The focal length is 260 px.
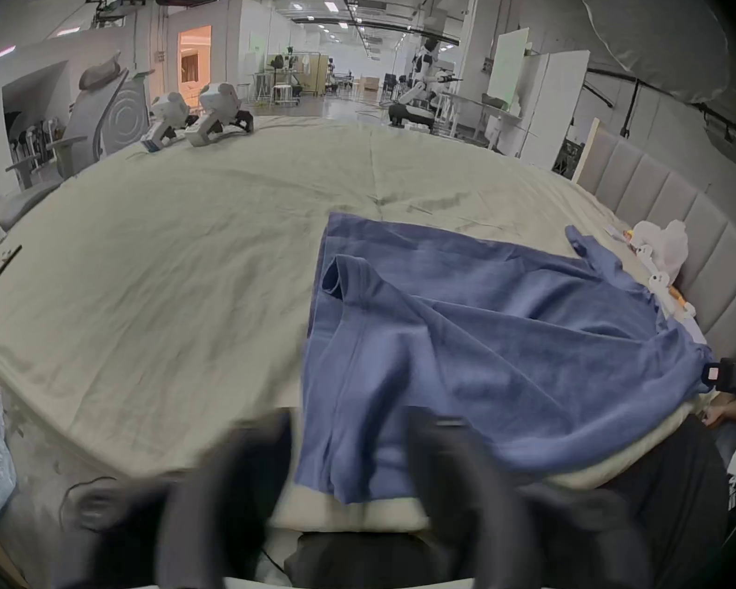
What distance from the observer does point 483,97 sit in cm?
278.3

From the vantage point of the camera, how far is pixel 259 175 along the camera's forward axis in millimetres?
391

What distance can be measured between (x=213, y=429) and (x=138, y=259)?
0.22m

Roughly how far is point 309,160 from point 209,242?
307 mm

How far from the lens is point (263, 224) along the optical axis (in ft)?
0.94

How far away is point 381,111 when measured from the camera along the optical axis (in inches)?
177.53

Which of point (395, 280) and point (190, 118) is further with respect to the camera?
point (190, 118)

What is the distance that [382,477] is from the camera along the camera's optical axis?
0.425ft

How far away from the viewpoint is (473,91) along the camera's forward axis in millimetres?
4041

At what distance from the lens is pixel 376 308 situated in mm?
200

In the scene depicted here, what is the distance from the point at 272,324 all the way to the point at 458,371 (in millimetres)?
143

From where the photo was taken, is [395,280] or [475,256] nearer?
[395,280]

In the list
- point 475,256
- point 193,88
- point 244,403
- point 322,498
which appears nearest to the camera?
point 322,498

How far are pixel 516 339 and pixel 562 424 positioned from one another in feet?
0.28

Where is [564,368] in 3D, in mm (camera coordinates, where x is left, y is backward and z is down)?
(-181, -193, 66)

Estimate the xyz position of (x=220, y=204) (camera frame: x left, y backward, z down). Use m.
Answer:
(0.199, -0.310, -0.124)

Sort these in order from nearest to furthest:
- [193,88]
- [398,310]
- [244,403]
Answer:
[244,403] < [398,310] < [193,88]

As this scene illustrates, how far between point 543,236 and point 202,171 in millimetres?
643

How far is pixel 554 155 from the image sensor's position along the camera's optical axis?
2104mm

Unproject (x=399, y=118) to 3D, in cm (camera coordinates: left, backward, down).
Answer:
(-49.9, -333.1, -259.0)

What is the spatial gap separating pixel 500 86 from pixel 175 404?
4.69 metres

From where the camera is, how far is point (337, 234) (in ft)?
0.92

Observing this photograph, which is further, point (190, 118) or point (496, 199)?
point (190, 118)
